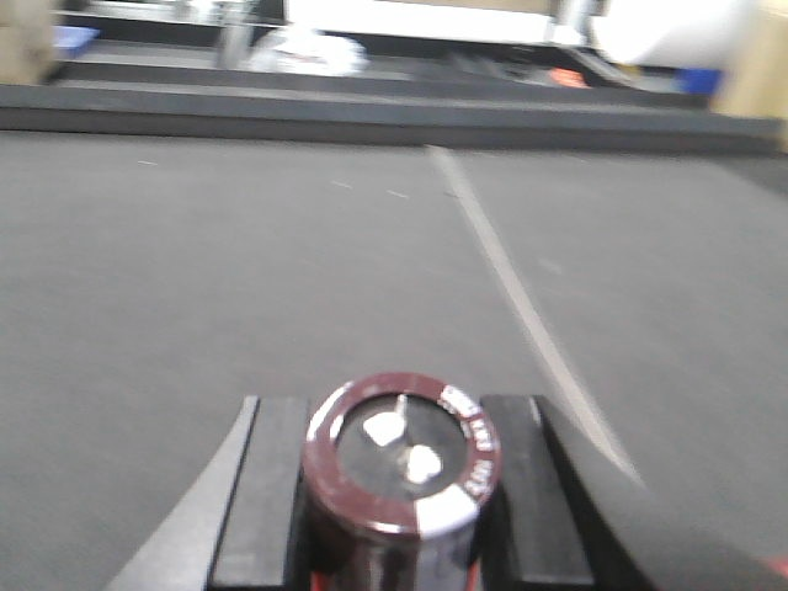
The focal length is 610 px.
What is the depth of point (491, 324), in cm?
69.4
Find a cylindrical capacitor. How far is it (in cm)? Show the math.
Location: (403, 452)
Edge pixels: (304, 482), (496, 482)
Size in pixels = 496 − 304 = 192 px
True size ≈ 2.9 cm
Distance = focal length × true size / size in pixels = 610 × 2.9 / 192 = 9.2 cm
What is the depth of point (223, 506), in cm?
8.6
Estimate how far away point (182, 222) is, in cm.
80.4
